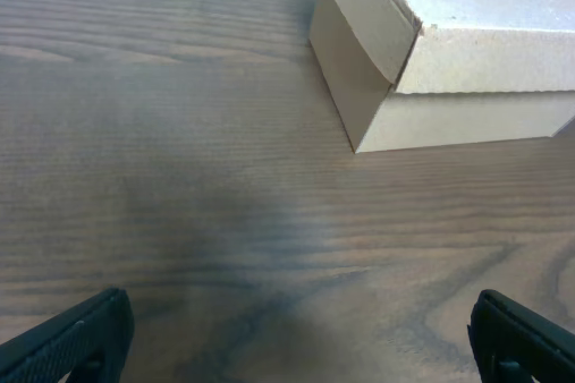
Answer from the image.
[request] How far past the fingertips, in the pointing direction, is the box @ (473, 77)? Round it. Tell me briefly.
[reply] 14 centimeters forward.
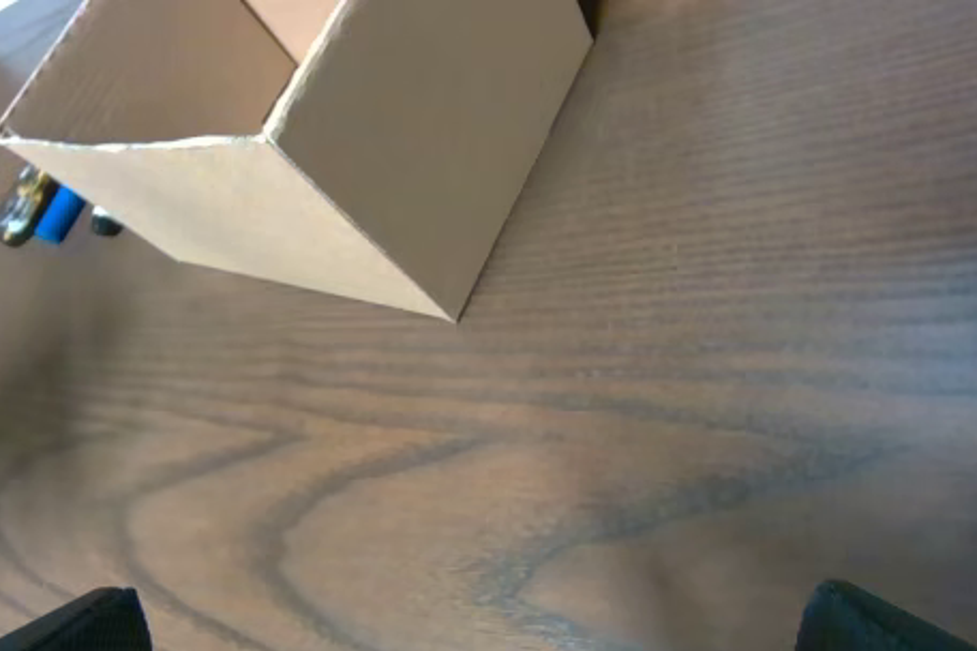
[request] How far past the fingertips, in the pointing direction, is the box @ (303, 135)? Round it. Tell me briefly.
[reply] 12 centimeters forward.
